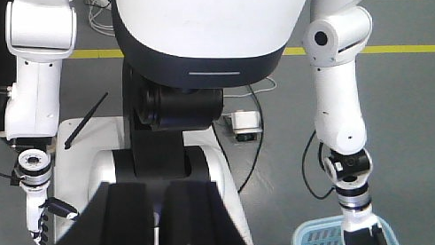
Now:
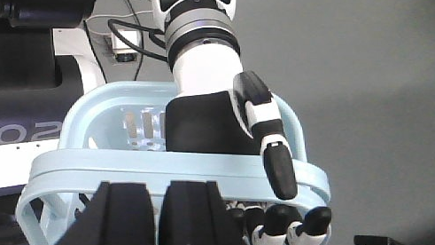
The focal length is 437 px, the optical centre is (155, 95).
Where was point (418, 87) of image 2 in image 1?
out of view
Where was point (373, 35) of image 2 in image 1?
out of view
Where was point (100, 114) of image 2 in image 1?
hidden
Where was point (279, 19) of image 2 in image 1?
[410, 91]
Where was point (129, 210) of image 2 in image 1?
on the gripper
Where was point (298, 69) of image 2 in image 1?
out of view
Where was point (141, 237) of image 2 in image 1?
on the gripper
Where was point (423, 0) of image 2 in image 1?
out of view
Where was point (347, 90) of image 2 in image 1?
out of view
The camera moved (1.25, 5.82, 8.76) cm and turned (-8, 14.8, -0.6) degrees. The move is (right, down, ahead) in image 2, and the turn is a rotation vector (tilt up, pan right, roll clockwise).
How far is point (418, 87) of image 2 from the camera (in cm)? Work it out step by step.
Match in image 1: out of view, so can't triangulate
Estimated depth ≈ 208.0 cm
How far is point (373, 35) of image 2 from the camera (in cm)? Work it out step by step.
Match in image 1: out of view, so can't triangulate
Estimated depth ≈ 225.7 cm
